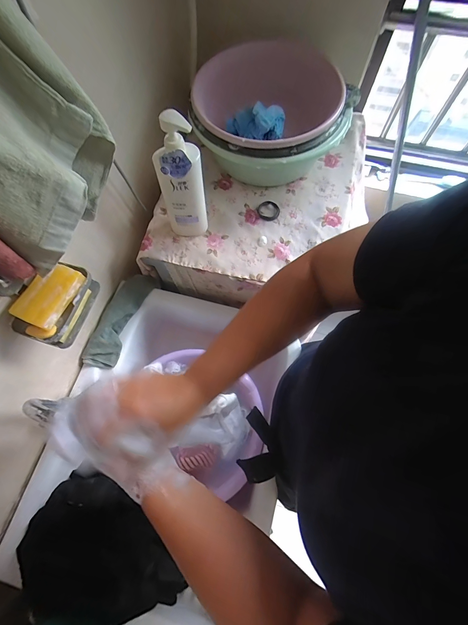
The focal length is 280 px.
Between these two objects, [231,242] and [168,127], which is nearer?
[168,127]

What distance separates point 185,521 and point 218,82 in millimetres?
1154

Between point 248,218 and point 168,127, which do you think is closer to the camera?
point 168,127

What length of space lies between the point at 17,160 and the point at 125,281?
46.7 centimetres

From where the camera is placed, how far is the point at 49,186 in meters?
0.326

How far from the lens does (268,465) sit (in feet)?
1.201

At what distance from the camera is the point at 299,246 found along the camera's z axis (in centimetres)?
67.6

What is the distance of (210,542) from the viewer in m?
0.291

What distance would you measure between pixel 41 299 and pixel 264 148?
516mm

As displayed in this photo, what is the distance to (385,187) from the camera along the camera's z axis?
1.086m

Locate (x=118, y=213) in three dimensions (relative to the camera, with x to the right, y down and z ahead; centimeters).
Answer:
(-27.5, -23.6, 67.3)

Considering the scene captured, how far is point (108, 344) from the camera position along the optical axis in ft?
2.246

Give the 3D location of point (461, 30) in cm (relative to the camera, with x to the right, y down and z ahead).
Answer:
(57.8, -71.7, 71.7)

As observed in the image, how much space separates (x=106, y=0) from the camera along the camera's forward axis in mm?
661

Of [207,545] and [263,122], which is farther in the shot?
[263,122]

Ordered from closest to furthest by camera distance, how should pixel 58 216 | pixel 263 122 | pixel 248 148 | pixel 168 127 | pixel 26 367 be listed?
pixel 58 216 → pixel 168 127 → pixel 26 367 → pixel 248 148 → pixel 263 122

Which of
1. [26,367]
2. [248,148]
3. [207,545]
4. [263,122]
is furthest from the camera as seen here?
[263,122]

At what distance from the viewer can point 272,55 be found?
704 millimetres

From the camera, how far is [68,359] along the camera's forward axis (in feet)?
2.103

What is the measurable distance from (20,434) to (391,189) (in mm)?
1248

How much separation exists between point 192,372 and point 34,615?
571 mm

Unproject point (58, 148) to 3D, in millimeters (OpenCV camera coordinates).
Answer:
(-217, -202, 348)

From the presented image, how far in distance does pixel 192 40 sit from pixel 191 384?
2.875 feet
